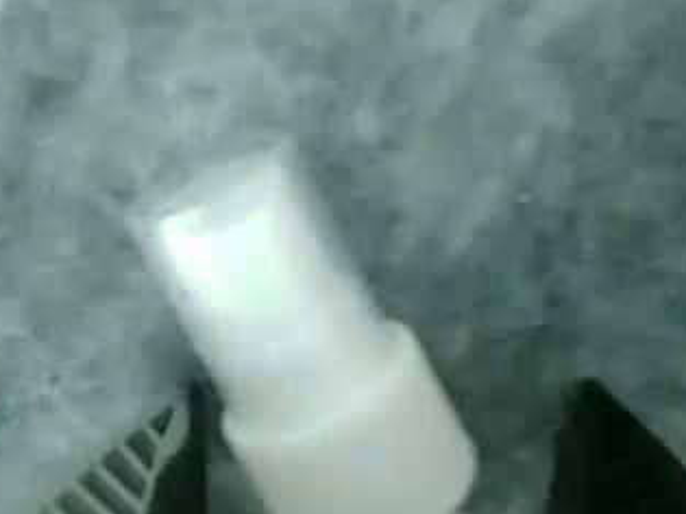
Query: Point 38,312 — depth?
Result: 0.122 m
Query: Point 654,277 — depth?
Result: 0.117 m
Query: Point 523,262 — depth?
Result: 0.117 m
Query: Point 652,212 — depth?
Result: 0.114 m
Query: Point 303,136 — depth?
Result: 0.112 m
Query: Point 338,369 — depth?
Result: 0.111 m
